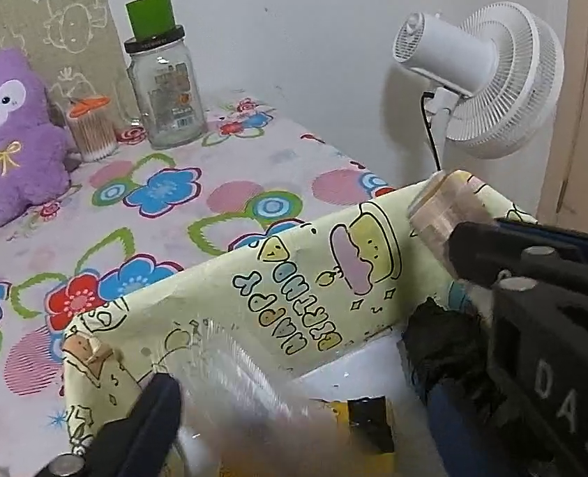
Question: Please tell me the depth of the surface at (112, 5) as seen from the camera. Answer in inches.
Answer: 19.4 in.

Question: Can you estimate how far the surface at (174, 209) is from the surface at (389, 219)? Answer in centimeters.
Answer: 25.5 cm.

